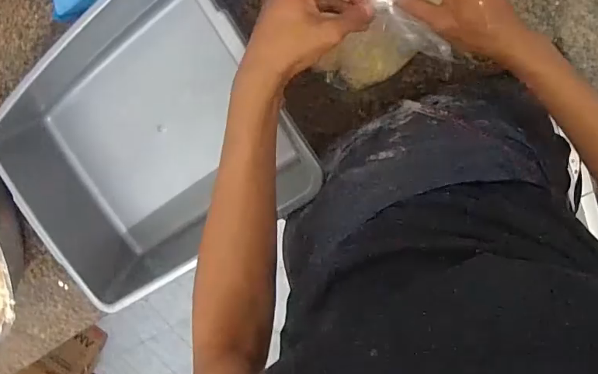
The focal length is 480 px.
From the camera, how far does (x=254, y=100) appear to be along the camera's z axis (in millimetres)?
403

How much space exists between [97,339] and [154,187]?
5.636ft

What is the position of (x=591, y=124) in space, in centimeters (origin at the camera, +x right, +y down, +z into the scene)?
(24.8, -5.2, 35.1)

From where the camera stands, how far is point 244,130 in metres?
0.404

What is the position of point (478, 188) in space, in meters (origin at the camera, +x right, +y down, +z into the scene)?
(0.133, 0.002, 0.339)

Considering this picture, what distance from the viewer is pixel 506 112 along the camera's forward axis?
42.3cm

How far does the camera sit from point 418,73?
552 millimetres

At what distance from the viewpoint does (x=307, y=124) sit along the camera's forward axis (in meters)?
0.585

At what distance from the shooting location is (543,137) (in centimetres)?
41.0

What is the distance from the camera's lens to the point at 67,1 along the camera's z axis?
538 mm

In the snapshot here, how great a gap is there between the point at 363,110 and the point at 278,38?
217 mm

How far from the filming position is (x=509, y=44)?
1.205 ft

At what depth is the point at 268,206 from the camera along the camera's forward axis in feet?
1.363

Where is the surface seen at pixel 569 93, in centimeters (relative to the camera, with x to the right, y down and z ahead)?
(23.1, -8.0, 35.9)
